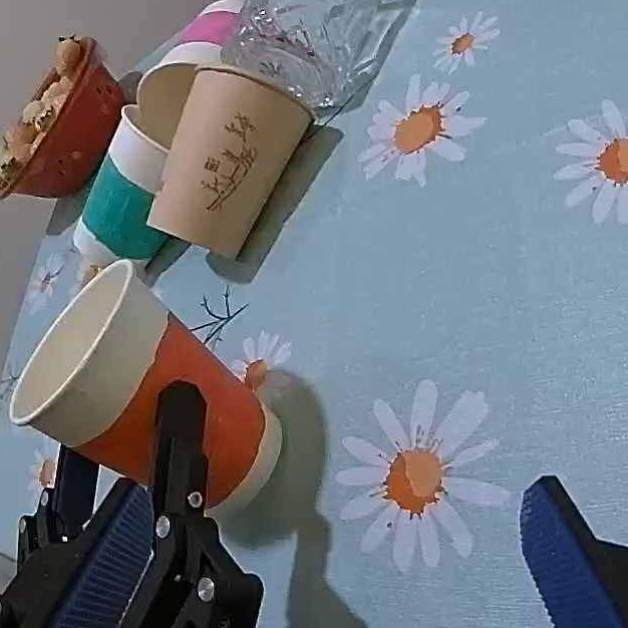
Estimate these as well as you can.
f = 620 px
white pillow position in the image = Not in this picture
physical length of the tan cup @ x=230, y=160 = 86 millimeters
